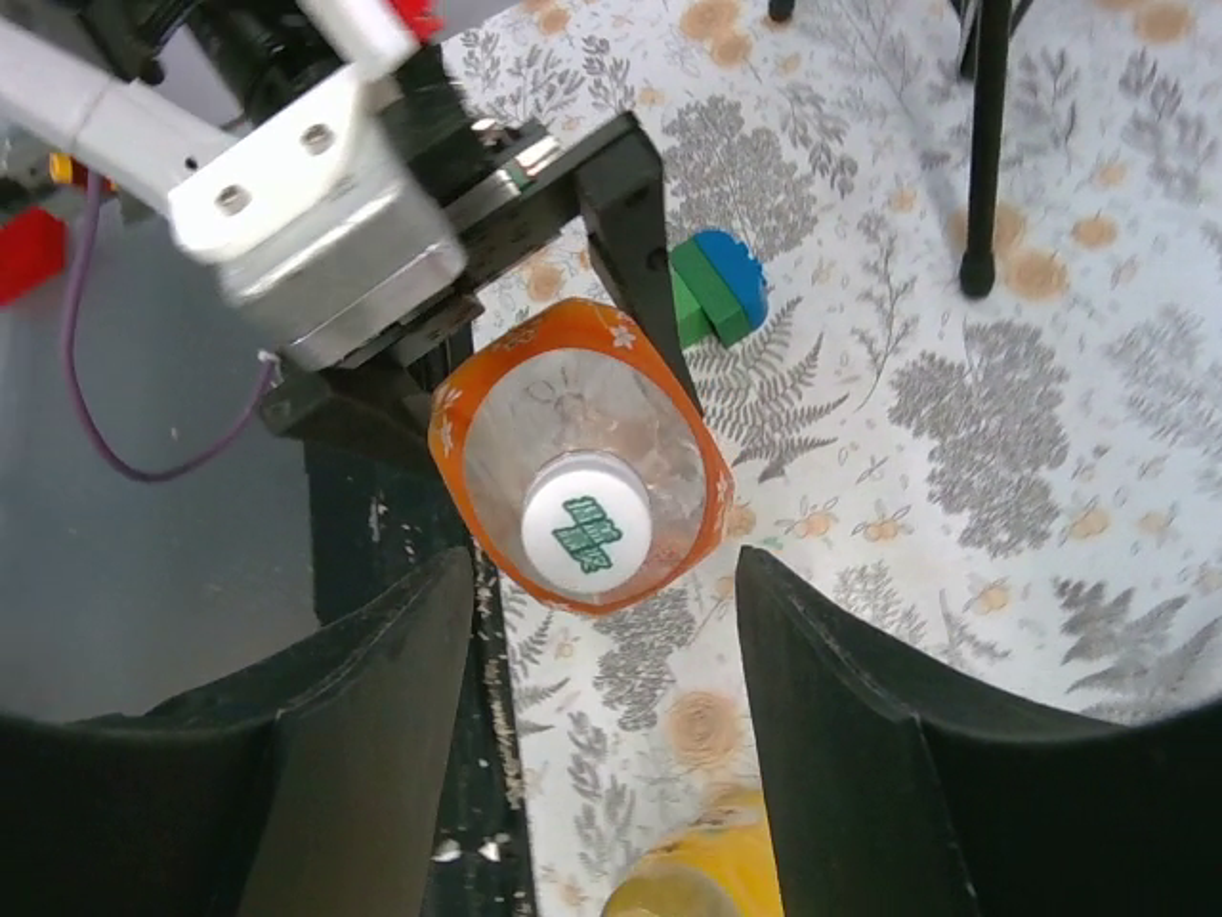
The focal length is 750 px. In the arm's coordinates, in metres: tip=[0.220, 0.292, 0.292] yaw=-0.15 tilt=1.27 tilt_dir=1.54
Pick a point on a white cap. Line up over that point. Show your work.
White cap: pixel (587, 524)
Where the gripper would land: (641, 586)
Error right in the image ≈ -0.009 m
Error up in the image ≈ 0.012 m
Image right, in the arm's axes = (cos(yaw), sin(yaw)) = (cos(-0.15), sin(-0.15)) = (0.989, -0.149)
Image up, in the arm's axes = (-sin(yaw), cos(yaw)) = (0.149, 0.989)
Move = error right · image right + error up · image up = -0.009 · (0.989, -0.149) + 0.012 · (0.149, 0.989) = (-0.007, 0.013) m
Target = tip + move = (0.220, 0.292) + (-0.007, 0.013) = (0.213, 0.305) m
Length of the move = √((-0.007)² + 0.013²) = 0.015 m
Lined up to begin with (within 0.02 m)? 0.015 < 0.02, so yes
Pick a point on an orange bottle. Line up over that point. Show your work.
Orange bottle: pixel (579, 459)
Where the gripper would land: (641, 586)
Error right in the image ≈ -0.009 m
Error up in the image ≈ 0.027 m
Image right, in the arm's axes = (cos(yaw), sin(yaw)) = (cos(-0.15), sin(-0.15)) = (0.989, -0.149)
Image up, in the arm's axes = (-sin(yaw), cos(yaw)) = (0.149, 0.989)
Move = error right · image right + error up · image up = -0.009 · (0.989, -0.149) + 0.027 · (0.149, 0.989) = (-0.005, 0.028) m
Target = tip + move = (0.220, 0.292) + (-0.005, 0.028) = (0.215, 0.320) m
Length of the move = √((-0.005)² + 0.028²) = 0.028 m
Lined up to begin with (within 0.02 m)? 0.028 ≥ 0.02, so no
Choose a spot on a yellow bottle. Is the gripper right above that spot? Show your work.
Yellow bottle: pixel (715, 870)
Where the gripper would land: (641, 586)
Error right in the image ≈ -0.009 m (measured parallel to the ground, though from here the point appears right of the landing spot)
Error up in the image ≈ -0.068 m
Image right, in the arm's axes = (cos(yaw), sin(yaw)) = (cos(-0.15), sin(-0.15)) = (0.989, -0.149)
Image up, in the arm's axes = (-sin(yaw), cos(yaw)) = (0.149, 0.989)
Move = error right · image right + error up · image up = -0.009 · (0.989, -0.149) + (-0.068) · (0.149, 0.989) = (-0.019, -0.066) m
Target = tip + move = (0.220, 0.292) + (-0.019, -0.066) = (0.201, 0.226) m
Length of the move = √((-0.019)² + (-0.066)²) = 0.069 m
Lined up (within 0.02 m)? 0.069 ≥ 0.02, so no
